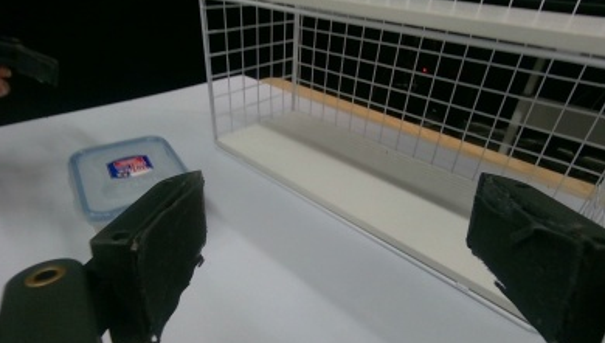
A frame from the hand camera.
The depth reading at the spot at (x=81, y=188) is 11.3 in.
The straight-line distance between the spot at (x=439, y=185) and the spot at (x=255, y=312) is 9.9 in.
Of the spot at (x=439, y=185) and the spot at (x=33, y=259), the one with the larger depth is the spot at (x=439, y=185).
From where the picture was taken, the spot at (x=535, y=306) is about 2.6 in away.
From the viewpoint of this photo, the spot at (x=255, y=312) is 9.8 in away.
